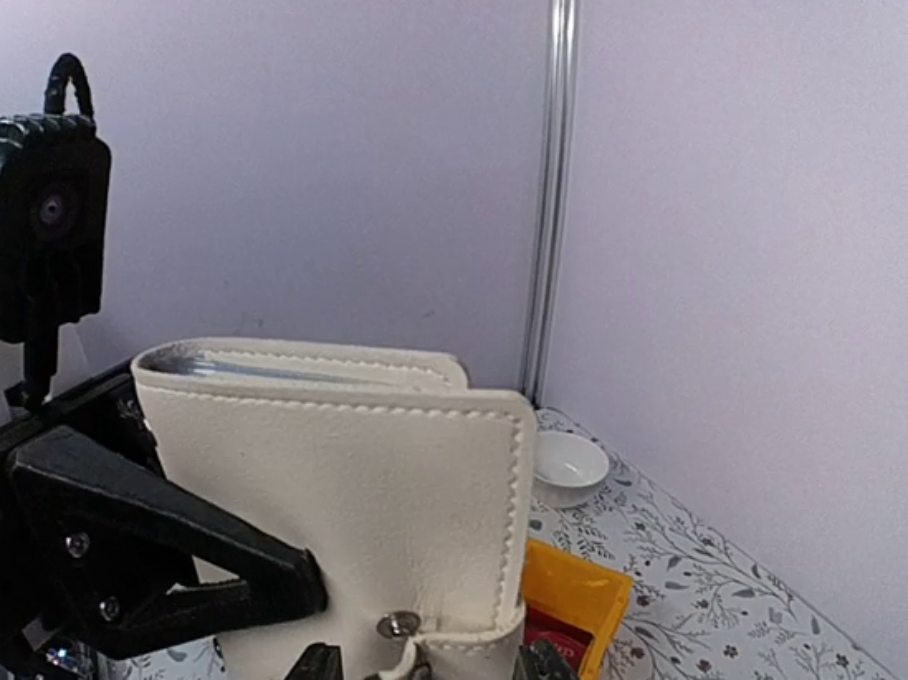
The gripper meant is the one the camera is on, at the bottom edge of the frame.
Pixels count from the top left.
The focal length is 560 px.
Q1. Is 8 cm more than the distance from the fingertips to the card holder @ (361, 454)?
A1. yep

